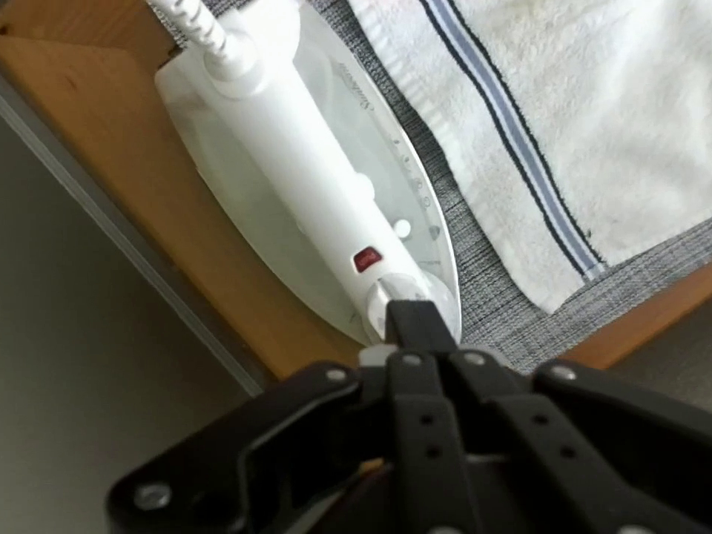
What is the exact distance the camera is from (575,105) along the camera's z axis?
337 millimetres

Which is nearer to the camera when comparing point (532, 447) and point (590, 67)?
point (532, 447)

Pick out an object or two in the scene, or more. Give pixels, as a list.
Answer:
- rounded white knob (385, 293)

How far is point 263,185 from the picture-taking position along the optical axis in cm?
29.0

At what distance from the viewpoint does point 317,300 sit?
1.052 ft

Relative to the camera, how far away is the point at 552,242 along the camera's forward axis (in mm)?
358

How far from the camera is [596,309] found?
373mm

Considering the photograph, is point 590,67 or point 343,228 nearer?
point 343,228

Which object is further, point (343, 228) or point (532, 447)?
point (343, 228)

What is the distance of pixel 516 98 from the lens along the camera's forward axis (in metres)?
0.333

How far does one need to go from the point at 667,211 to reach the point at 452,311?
6.23 inches

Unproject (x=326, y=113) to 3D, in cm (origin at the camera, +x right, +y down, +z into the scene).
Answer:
(-1.6, -8.1, 28.6)

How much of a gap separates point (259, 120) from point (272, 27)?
0.123 ft

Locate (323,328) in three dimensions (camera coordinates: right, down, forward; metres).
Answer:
(-0.022, 0.041, 0.363)

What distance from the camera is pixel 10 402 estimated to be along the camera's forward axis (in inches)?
18.65

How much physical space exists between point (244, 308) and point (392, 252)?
0.161m

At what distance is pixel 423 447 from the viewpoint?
9.1cm

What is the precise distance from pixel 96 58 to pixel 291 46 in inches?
5.91
